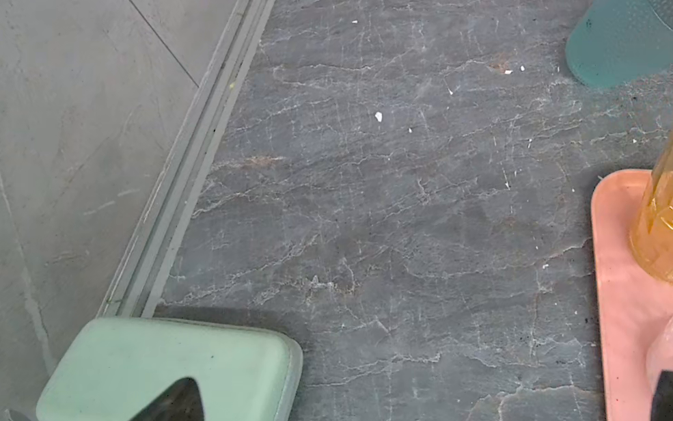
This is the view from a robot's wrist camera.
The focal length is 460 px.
<question>How far off is point column 239, row 231 from whoever took this picture? Give it in millimetres.</question>
<answer>417</answer>
<question>What's the depth to point column 244, row 166? Give it in millimetres.</question>
<answer>441</answer>
<question>Between point column 33, row 257 and point column 577, row 234, what's closest to the camera?</question>
<answer>point column 577, row 234</answer>
<question>whats closer to the camera point column 222, row 267 or point column 212, row 137</question>
<answer>point column 222, row 267</answer>
<question>Find the depth of point column 2, row 115. Give it in millimetres.</question>
<answer>372</answer>
<question>distance point column 244, row 166 and point column 212, row 137
Give it in millimetres.</question>
<answer>58</answer>
